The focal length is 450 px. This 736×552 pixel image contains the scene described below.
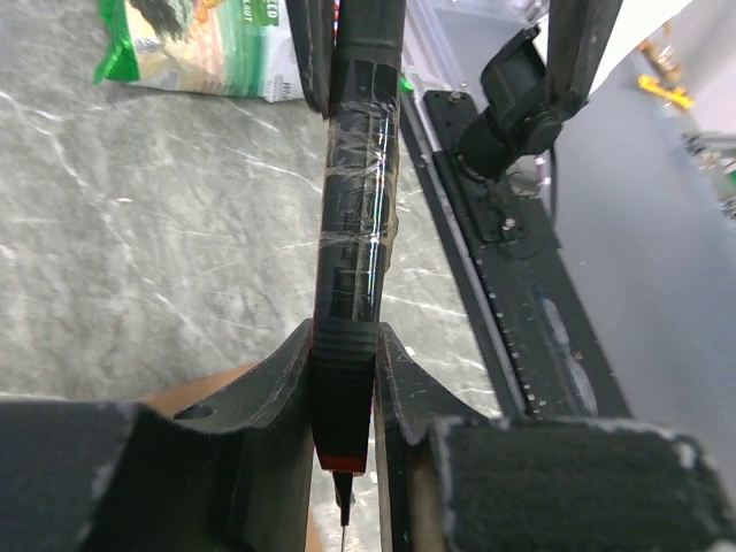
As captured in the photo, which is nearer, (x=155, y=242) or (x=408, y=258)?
(x=155, y=242)

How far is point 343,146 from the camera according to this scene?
10.8 centimetres

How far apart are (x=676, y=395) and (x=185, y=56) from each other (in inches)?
23.23

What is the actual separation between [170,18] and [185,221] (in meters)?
0.151

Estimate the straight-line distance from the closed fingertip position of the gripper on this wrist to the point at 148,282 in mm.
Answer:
245

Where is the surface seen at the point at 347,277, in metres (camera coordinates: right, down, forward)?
(-0.005, 0.000, 0.110)

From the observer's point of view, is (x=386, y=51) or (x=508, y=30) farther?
(x=508, y=30)

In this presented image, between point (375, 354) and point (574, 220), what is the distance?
1.660 feet

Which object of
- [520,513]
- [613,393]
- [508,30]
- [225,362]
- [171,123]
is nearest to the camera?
[520,513]

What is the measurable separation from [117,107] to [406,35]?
359mm

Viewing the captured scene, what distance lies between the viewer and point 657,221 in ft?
2.005

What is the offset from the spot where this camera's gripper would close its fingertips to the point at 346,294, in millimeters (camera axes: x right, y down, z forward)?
(1, -14, -38)

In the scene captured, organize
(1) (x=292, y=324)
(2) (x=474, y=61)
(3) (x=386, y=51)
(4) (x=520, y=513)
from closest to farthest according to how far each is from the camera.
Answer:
(4) (x=520, y=513)
(3) (x=386, y=51)
(1) (x=292, y=324)
(2) (x=474, y=61)

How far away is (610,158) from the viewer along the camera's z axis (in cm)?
62.9

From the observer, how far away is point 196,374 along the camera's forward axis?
32.4cm

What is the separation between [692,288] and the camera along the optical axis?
583 millimetres

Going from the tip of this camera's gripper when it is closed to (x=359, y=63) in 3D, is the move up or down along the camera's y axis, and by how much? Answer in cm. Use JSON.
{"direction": "up", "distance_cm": 6.9}

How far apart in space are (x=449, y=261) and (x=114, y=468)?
0.435 metres

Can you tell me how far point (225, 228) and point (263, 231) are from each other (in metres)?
0.032

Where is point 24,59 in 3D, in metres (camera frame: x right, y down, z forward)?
(-0.283, -0.182, 0.369)

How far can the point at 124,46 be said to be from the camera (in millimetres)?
325

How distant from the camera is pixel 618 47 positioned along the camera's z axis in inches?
13.10

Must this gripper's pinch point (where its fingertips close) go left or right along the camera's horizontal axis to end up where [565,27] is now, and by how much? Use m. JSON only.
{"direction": "right", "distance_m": 0.053}

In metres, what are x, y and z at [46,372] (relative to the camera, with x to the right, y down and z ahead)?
(-0.209, 0.061, 0.291)

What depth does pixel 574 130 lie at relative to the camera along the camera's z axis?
2.038ft

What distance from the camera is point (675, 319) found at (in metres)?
0.544
